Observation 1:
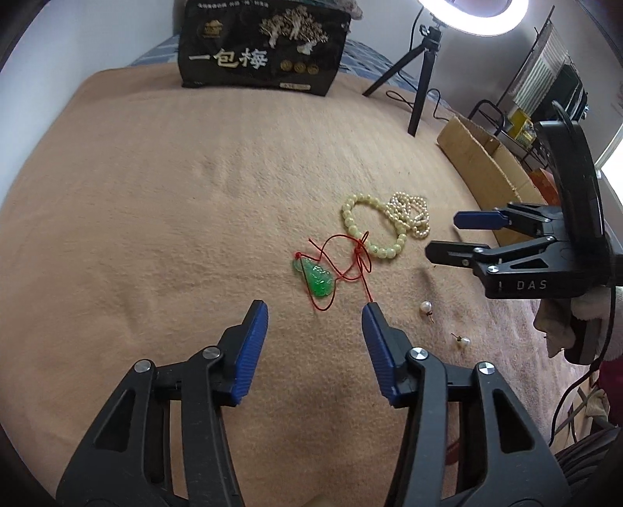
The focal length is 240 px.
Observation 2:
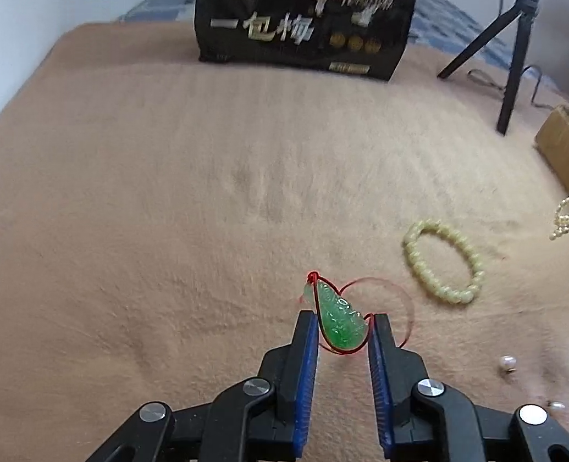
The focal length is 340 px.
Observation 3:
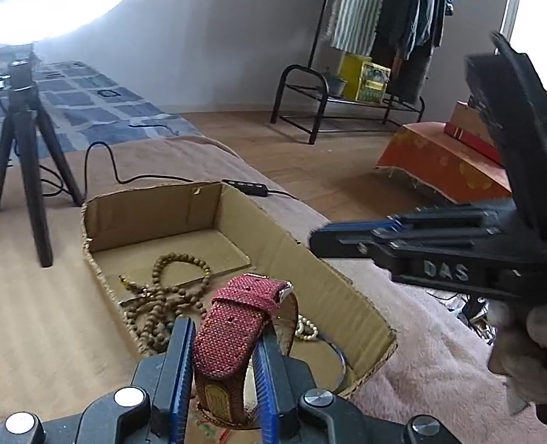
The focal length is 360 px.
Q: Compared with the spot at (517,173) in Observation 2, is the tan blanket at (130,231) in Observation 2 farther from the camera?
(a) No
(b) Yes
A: a
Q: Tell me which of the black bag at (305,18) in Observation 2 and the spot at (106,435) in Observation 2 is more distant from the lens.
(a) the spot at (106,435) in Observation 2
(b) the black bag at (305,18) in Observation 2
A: b
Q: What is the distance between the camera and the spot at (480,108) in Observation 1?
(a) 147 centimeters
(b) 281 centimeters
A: a
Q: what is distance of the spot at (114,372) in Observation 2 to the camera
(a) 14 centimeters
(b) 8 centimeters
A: a
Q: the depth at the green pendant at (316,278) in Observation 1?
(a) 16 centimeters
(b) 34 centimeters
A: a
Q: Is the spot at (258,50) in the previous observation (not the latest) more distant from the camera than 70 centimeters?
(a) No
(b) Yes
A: a
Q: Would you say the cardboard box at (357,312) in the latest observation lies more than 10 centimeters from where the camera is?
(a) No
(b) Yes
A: b
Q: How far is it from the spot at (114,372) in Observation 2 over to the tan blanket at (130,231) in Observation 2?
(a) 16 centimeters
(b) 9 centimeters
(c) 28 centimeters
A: b
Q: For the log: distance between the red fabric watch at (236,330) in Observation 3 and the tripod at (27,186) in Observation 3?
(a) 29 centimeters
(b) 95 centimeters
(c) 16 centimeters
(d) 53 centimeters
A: a
